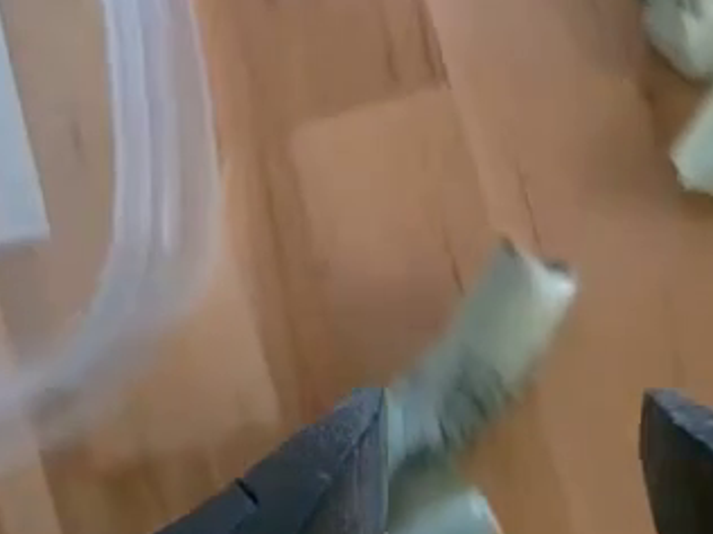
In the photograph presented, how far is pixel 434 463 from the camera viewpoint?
12.4 cm

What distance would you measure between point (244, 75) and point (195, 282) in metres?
0.038

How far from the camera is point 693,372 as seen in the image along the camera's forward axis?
119mm

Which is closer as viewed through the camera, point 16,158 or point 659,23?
point 659,23

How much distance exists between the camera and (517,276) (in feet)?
0.407

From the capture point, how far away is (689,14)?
0.380ft

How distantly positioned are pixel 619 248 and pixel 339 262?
4.9 cm

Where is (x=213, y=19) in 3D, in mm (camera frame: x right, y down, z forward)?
(-25, -44, 135)

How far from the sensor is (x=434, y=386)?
0.412 ft

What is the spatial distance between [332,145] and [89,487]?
7.5cm

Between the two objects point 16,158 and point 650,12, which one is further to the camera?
point 16,158

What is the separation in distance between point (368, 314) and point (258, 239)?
0.078 feet

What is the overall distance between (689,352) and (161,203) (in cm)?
9.6

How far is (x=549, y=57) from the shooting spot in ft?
0.411

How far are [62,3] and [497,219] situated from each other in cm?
8.8

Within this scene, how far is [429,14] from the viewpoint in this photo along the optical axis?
0.129m

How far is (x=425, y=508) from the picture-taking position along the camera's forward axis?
125 millimetres

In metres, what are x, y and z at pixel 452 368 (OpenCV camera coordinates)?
(0.017, 0.018, 0.125)

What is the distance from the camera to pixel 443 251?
0.127 meters

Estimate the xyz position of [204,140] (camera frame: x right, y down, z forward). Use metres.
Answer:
(-0.026, -0.022, 0.135)
